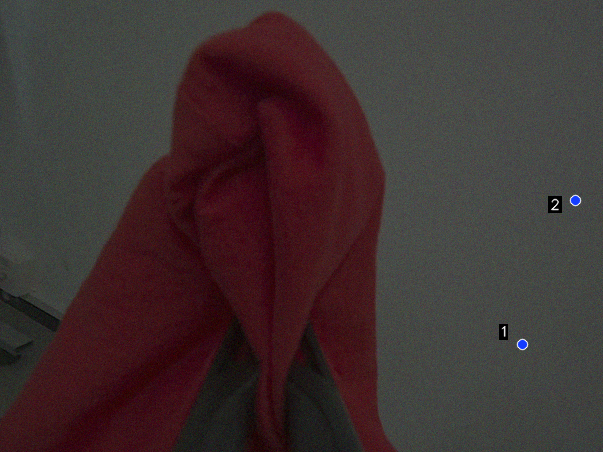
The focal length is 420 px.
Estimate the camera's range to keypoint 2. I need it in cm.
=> 51 centimeters.
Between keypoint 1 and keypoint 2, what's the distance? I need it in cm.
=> 19 centimeters.
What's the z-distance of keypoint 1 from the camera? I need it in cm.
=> 55 centimeters.
